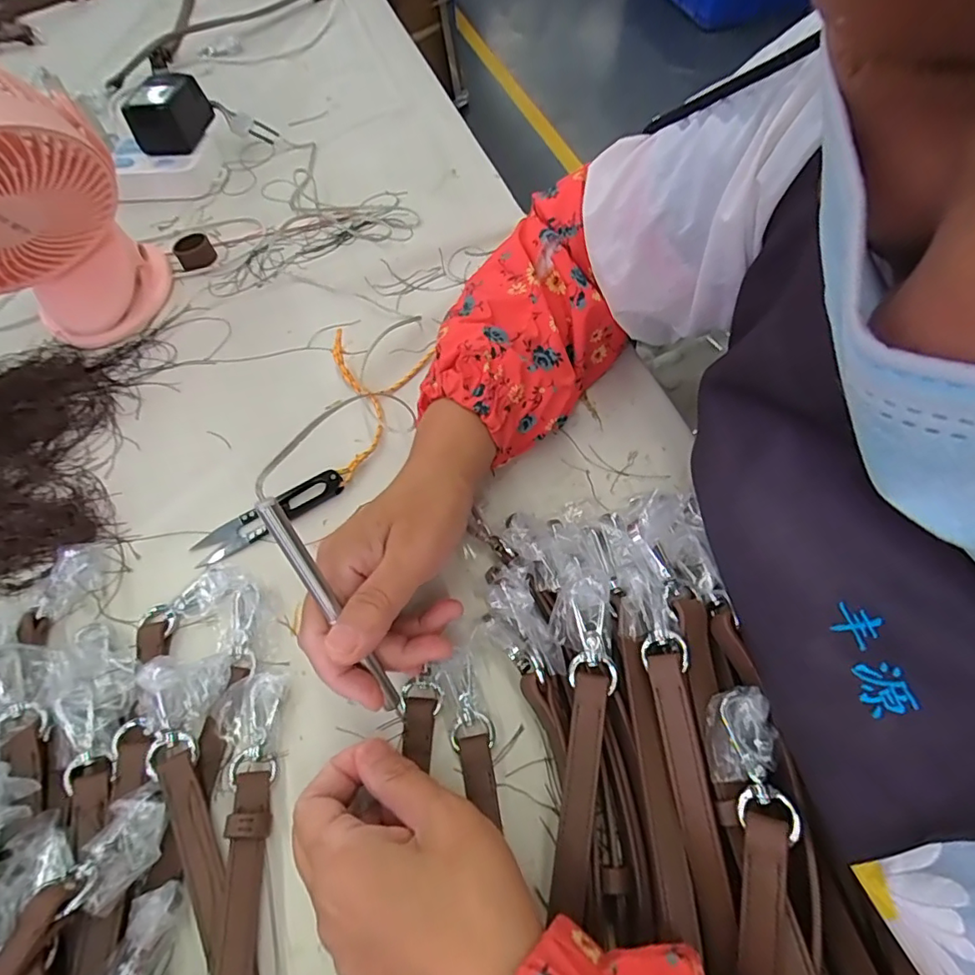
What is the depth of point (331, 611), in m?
0.243
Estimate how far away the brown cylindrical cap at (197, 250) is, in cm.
47.0
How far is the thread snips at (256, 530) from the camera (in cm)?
34.9
